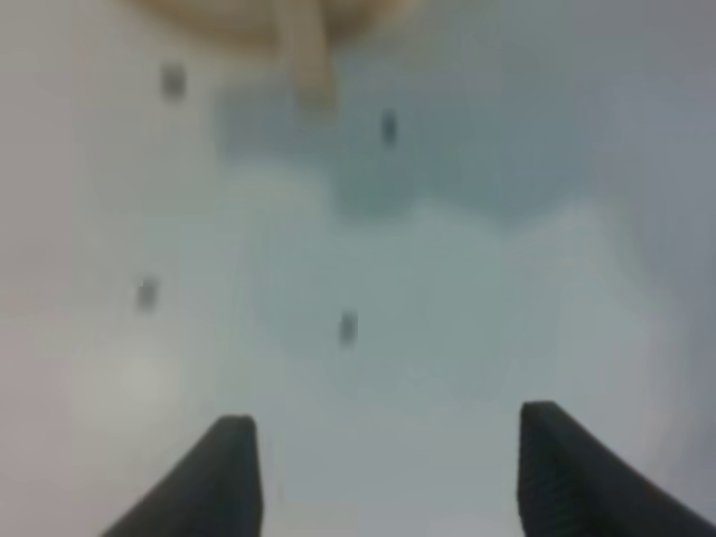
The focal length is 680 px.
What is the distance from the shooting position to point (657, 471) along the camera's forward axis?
26.2cm

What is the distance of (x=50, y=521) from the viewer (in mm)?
244

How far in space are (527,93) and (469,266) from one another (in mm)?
62

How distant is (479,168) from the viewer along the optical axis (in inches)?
9.20

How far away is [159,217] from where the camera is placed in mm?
225

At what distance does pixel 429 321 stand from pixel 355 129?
72mm

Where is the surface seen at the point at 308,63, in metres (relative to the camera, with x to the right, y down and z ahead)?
(-0.016, -0.065, 0.216)

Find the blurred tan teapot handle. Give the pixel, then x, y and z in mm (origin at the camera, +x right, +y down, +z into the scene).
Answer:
[304, 50], at (-17, -68, 213)

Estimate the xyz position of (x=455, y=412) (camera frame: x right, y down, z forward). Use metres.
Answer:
(0.035, 0.052, 0.250)

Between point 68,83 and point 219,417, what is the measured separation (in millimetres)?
121

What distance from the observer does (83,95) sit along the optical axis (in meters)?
0.215

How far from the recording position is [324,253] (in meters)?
0.234

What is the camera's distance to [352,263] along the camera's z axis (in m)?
0.236

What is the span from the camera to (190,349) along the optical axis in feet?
0.773

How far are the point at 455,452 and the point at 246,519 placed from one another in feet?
0.513
